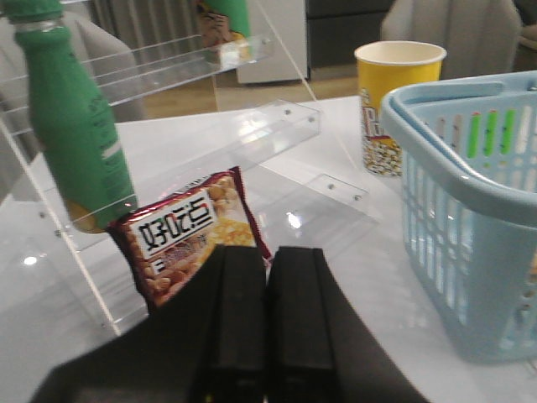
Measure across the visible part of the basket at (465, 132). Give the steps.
True span ≈ 26.0 cm
Edge pixels: (458, 80), (458, 349)
Span in pixels = 349 - 80 = 269 px
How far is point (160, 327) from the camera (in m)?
0.075
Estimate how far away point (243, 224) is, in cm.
42.8
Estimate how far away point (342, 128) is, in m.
0.807
